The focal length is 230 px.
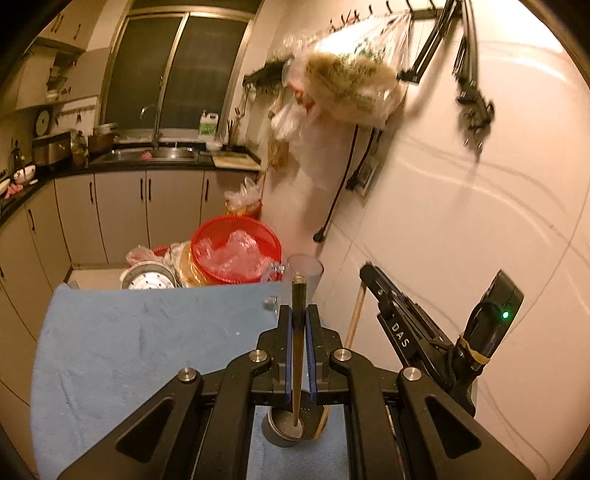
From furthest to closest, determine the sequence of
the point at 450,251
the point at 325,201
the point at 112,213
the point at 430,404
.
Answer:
1. the point at 112,213
2. the point at 325,201
3. the point at 450,251
4. the point at 430,404

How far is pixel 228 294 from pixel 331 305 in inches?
13.13

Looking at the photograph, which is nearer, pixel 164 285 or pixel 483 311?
pixel 483 311

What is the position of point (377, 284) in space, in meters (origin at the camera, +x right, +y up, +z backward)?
(0.080, -0.030, -0.207)

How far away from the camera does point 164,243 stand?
1.365 metres

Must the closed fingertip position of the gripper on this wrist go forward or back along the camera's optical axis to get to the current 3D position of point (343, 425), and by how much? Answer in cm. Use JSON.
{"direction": "forward", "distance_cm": 19.2}

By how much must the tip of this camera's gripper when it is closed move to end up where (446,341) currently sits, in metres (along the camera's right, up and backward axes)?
(0.141, -0.047, -0.034)

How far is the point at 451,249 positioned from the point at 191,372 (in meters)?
0.438

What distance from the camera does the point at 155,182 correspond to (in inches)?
43.80

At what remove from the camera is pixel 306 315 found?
0.114 m

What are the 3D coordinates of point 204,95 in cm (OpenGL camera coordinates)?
(-73.1, 127.7, -139.9)

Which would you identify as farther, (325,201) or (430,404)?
(325,201)

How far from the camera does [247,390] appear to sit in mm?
62

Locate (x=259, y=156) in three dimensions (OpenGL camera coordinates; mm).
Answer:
(-225, 625, -1357)

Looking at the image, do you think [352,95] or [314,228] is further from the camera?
[314,228]

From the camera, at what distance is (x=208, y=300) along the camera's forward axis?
49.7cm

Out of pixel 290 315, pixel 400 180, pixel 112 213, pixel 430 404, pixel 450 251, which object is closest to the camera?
pixel 430 404

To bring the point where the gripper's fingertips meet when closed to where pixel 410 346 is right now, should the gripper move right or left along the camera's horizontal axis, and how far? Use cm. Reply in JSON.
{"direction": "right", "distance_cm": 7.9}

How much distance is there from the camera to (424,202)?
15.74 inches

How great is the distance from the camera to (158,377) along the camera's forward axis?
1.004 feet

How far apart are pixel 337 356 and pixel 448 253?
1.290ft

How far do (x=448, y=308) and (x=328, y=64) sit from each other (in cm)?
53.8

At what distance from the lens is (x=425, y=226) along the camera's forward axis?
0.402 metres

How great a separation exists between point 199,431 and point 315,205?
2.514 ft

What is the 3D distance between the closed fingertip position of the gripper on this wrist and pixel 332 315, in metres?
0.602

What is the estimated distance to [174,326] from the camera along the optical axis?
0.408 meters

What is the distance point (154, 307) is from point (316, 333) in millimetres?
470
